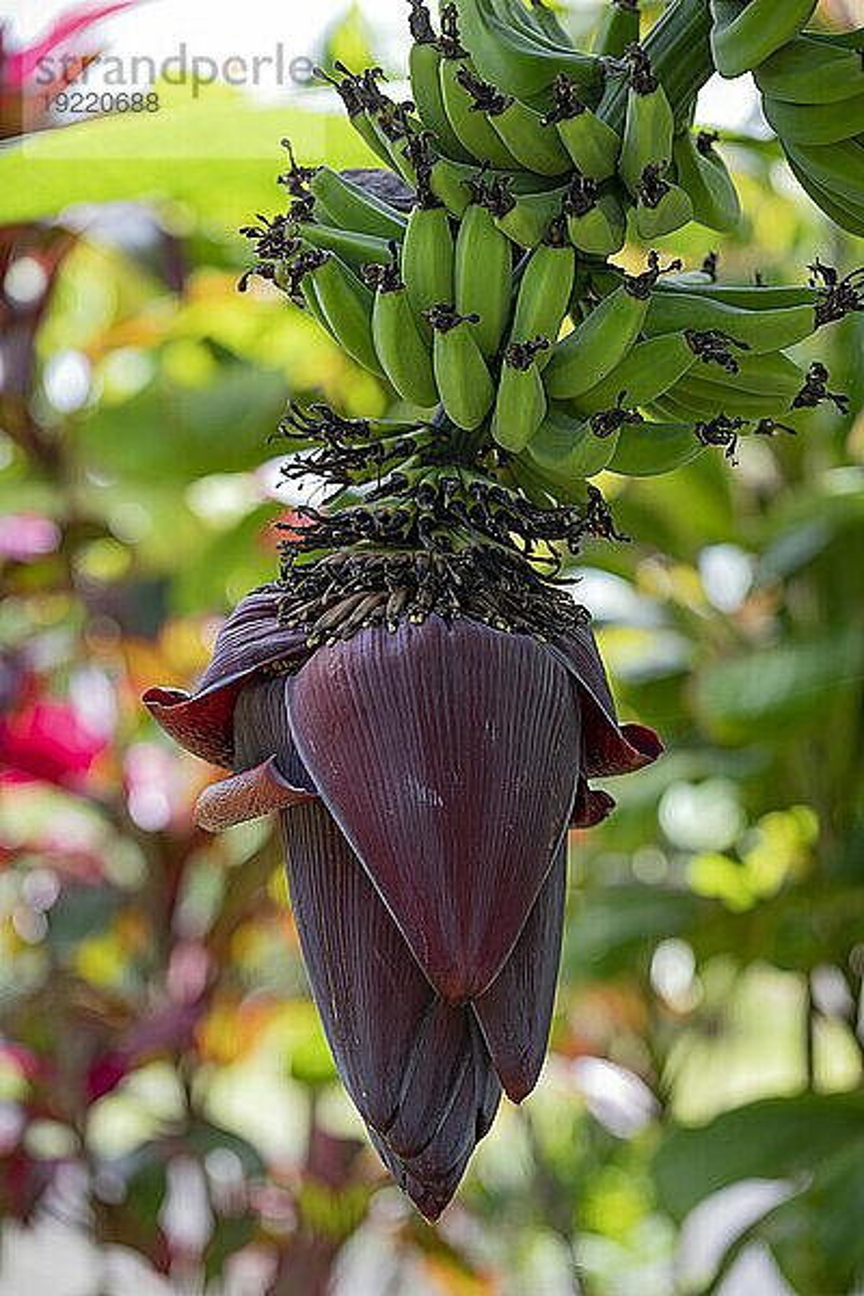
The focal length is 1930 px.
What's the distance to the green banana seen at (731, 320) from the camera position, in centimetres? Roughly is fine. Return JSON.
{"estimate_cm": 96}
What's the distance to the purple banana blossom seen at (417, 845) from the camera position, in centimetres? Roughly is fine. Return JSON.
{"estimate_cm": 83}
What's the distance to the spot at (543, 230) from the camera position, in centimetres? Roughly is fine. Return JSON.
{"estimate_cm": 94}
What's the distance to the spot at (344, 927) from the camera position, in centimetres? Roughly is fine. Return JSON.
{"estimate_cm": 88}
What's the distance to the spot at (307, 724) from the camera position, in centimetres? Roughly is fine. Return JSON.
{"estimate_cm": 87}
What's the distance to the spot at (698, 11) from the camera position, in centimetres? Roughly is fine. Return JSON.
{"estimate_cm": 95}
